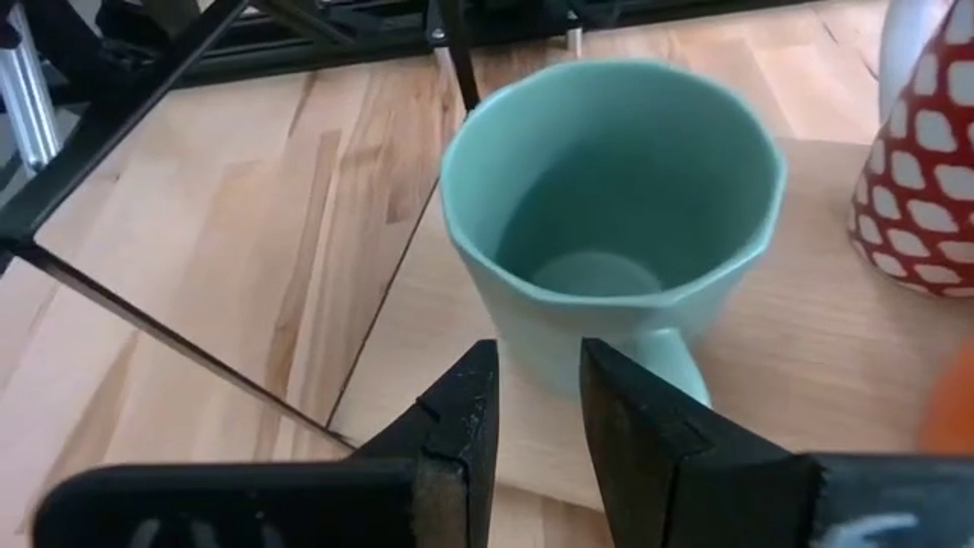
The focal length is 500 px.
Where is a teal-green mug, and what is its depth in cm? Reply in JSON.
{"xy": [614, 172], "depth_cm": 17.7}
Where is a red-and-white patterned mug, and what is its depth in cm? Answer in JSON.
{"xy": [910, 215], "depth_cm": 17.7}
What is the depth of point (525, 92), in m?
0.15
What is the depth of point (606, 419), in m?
0.09
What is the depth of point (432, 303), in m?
0.23
